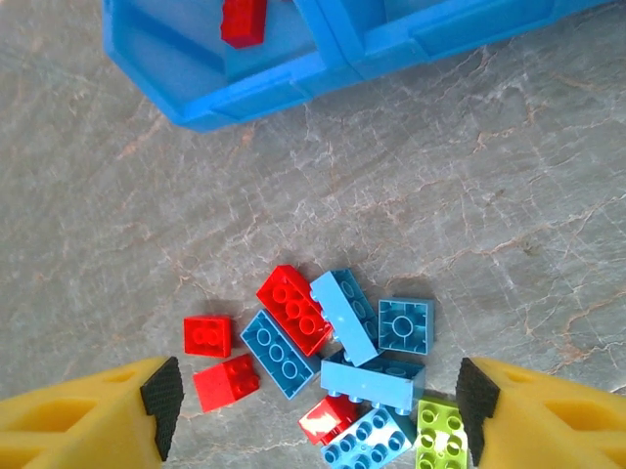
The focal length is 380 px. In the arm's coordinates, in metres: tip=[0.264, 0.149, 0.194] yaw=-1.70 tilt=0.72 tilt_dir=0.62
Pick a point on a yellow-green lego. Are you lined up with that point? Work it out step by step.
Yellow-green lego: at (442, 439)
Going straight down, the gripper lands at: (459, 297)
Error right in the image ≈ -0.009 m
Error up in the image ≈ -0.090 m
Image right, in the arm's axes = (cos(yaw), sin(yaw)) = (cos(-1.70), sin(-1.70)) = (-0.129, -0.992)
Image up, in the arm's axes = (-sin(yaw), cos(yaw)) = (0.992, -0.129)
Move = error right * image right + error up * image up = -0.009 * (-0.129, -0.992) + (-0.090) * (0.992, -0.129) = (-0.088, 0.021) m
Target = tip + move = (0.264, 0.149) + (-0.088, 0.021) = (0.176, 0.170) m
Length of the move = sqrt((-0.088)^2 + 0.021^2) = 0.090 m
Lined up (within 0.02 m)? 0.090 >= 0.02, so no
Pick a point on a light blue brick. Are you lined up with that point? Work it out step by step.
Light blue brick: at (290, 368)
Going straight down, the gripper lands at: (459, 297)
Error right in the image ≈ -0.119 m
Error up in the image ≈ -0.059 m
Image right, in the arm's axes = (cos(yaw), sin(yaw)) = (cos(-1.70), sin(-1.70)) = (-0.129, -0.992)
Image up, in the arm's axes = (-sin(yaw), cos(yaw)) = (0.992, -0.129)
Move = error right * image right + error up * image up = -0.119 * (-0.129, -0.992) + (-0.059) * (0.992, -0.129) = (-0.043, 0.126) m
Target = tip + move = (0.264, 0.149) + (-0.043, 0.126) = (0.221, 0.275) m
Length of the move = sqrt((-0.043)^2 + 0.126^2) = 0.133 m
Lined up (within 0.02 m)? 0.133 >= 0.02, so no
